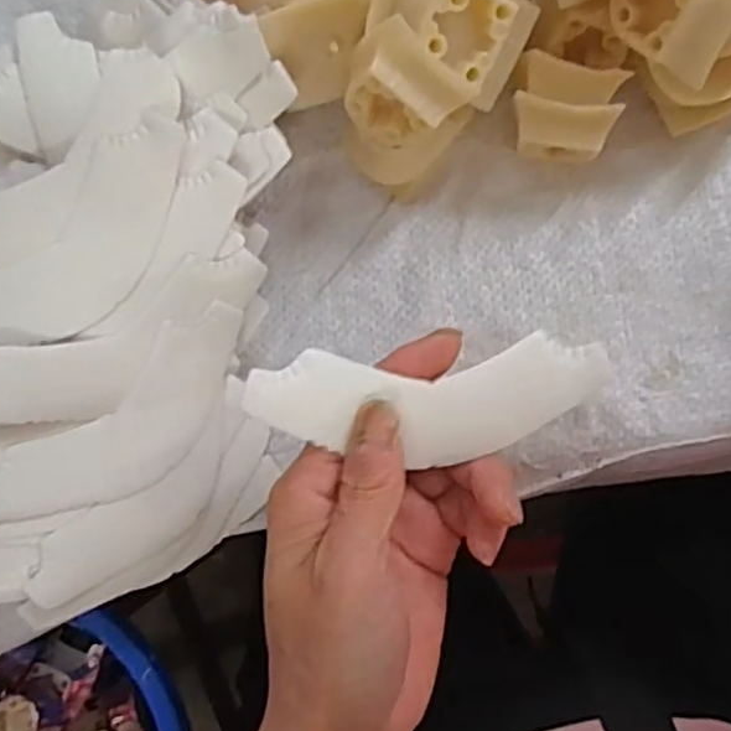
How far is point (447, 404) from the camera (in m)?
0.248
